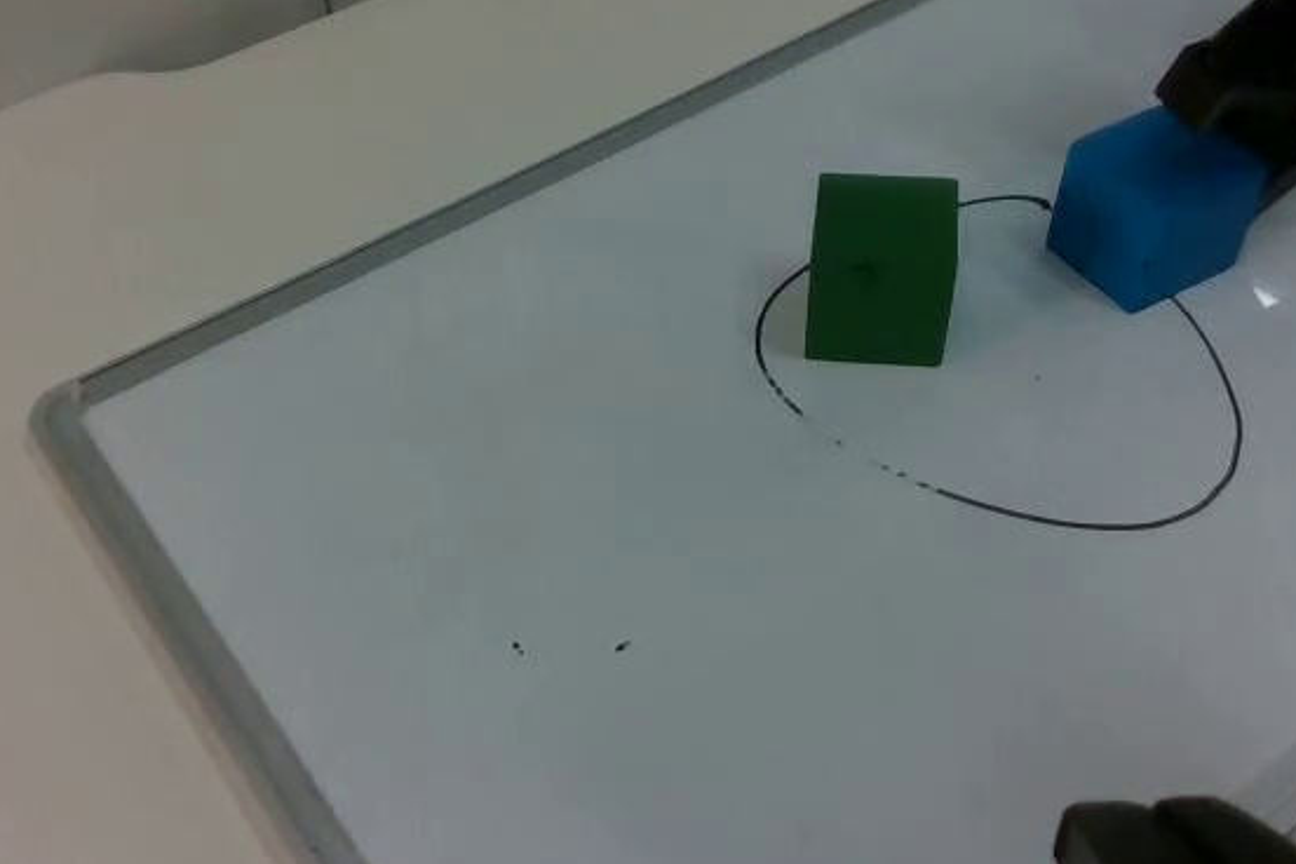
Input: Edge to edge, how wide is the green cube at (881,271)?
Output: approx. 5.1 centimeters
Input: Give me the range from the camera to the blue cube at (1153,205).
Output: approx. 51.1 centimeters
